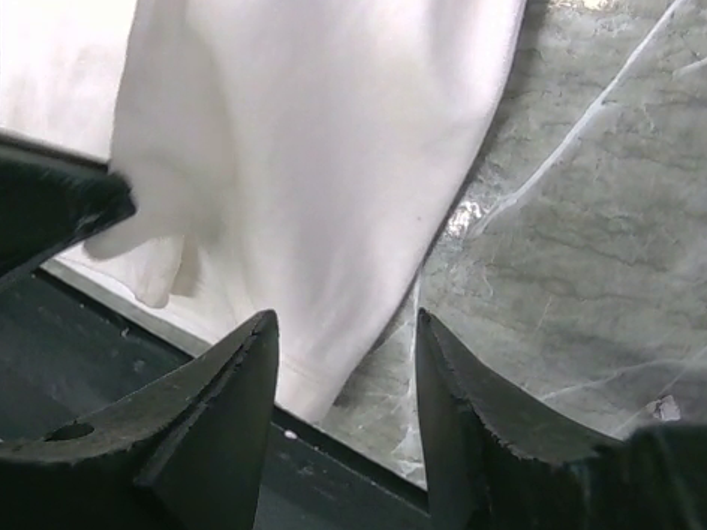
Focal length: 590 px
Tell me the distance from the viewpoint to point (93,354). 12.3 in
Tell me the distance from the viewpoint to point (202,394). 3.7 in
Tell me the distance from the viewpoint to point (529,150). 7.3 in
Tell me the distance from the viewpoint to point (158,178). 7.4 in
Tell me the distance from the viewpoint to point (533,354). 7.8 in
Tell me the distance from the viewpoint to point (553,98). 7.0 in
